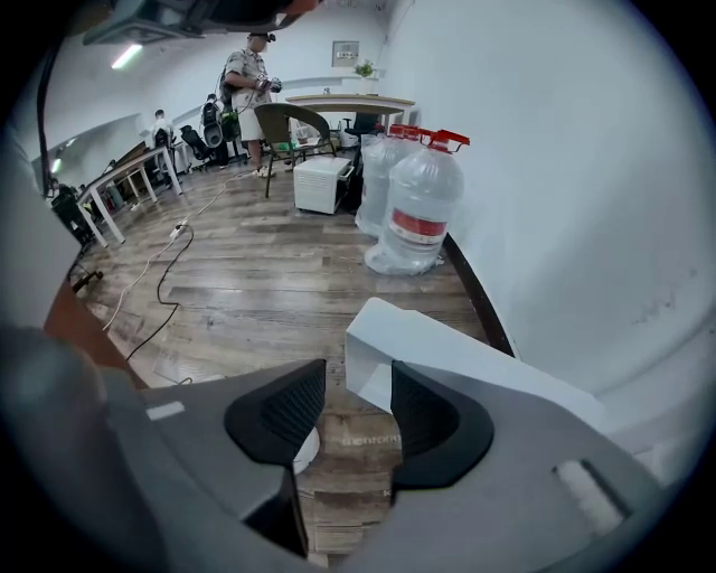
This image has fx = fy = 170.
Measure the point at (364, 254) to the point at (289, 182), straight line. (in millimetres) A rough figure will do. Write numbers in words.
one thousand two hundred eighteen millimetres

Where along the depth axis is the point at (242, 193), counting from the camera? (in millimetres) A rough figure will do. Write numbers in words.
one thousand two hundred forty-nine millimetres

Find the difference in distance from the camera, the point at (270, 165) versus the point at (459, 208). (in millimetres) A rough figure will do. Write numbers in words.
two hundred ninety-one millimetres

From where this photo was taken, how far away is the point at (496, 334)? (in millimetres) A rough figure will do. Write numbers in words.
four hundred fifty-five millimetres

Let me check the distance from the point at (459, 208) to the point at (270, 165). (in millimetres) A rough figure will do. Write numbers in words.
one thousand two hundred seventeen millimetres

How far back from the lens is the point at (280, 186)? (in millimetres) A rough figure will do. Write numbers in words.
one thousand three hundred nineteen millimetres

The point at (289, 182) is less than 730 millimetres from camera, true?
no

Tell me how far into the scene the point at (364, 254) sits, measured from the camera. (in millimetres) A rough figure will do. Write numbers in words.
seven hundred thirty-nine millimetres

